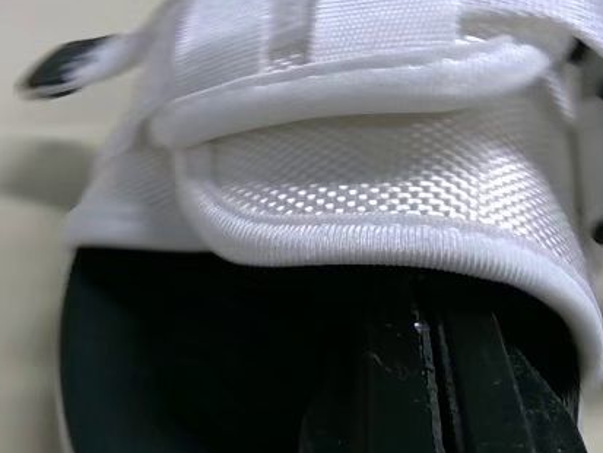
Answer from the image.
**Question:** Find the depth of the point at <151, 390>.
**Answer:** Close to 10.1 centimetres.

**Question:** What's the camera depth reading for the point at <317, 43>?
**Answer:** 8.3 centimetres, roughly.

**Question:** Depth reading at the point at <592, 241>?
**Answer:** 9.4 centimetres, roughly.

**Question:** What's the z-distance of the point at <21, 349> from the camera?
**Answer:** It's about 11.4 centimetres away.

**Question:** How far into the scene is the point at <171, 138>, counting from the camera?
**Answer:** 9.3 centimetres, roughly.

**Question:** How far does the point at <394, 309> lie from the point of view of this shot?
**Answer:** Roughly 7.0 centimetres.

